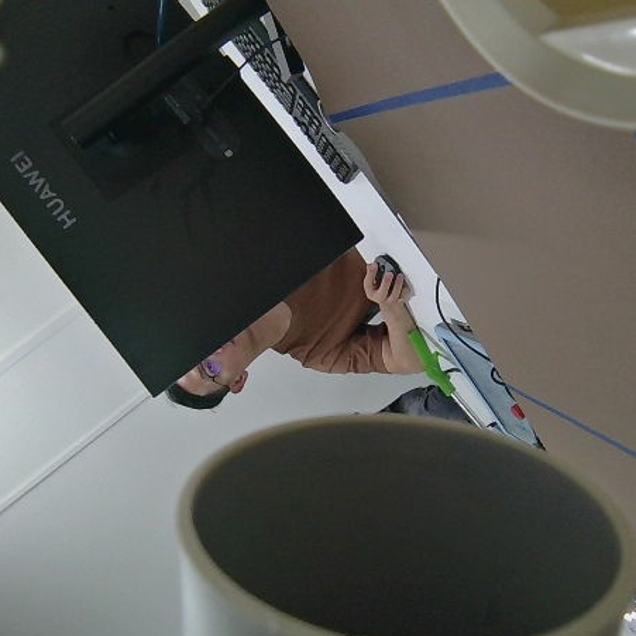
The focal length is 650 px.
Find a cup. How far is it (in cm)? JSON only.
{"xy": [358, 546], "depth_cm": 16.1}
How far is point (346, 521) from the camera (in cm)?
16.2
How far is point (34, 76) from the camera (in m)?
0.775
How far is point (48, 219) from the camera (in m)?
0.750
